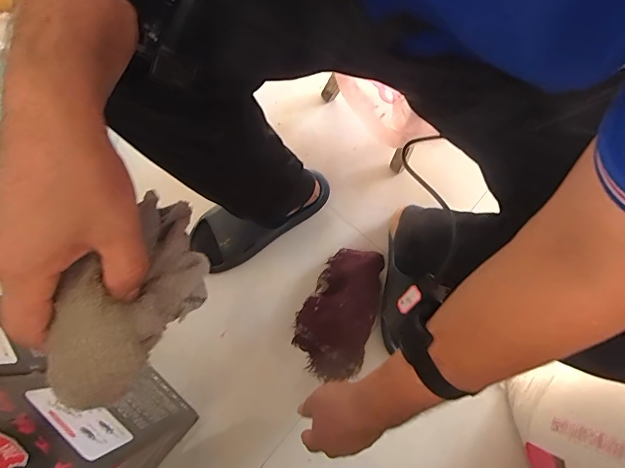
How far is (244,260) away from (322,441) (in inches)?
13.65

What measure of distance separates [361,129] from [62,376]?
727 millimetres

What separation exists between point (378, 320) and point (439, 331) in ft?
1.284

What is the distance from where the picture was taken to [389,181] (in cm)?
83.0

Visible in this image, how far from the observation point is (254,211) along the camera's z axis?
643 millimetres

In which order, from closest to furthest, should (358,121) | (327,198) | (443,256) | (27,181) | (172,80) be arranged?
(27,181) → (172,80) → (443,256) → (327,198) → (358,121)

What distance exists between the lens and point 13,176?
0.217m

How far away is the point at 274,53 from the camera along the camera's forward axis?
48.4 cm

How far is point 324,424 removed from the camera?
473 mm

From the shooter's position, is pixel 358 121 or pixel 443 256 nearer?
pixel 443 256

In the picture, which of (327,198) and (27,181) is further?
(327,198)

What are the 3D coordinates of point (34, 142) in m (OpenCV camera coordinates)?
(-0.148, -0.049, 0.218)

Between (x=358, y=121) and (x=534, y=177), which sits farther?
(x=358, y=121)

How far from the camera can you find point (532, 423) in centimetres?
66.6

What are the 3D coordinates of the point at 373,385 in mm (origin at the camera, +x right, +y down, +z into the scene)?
(60, 147, 406)

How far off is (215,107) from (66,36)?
256 millimetres

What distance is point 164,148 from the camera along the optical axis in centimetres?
45.8

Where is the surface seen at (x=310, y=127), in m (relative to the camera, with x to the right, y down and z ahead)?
(-0.003, -0.218, 0.842)

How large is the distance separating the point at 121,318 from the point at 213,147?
1.000ft

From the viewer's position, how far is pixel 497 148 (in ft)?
1.486

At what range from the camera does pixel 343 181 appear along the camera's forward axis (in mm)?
824

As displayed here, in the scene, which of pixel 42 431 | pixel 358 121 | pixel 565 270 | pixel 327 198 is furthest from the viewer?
pixel 358 121

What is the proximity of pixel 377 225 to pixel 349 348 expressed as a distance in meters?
0.240
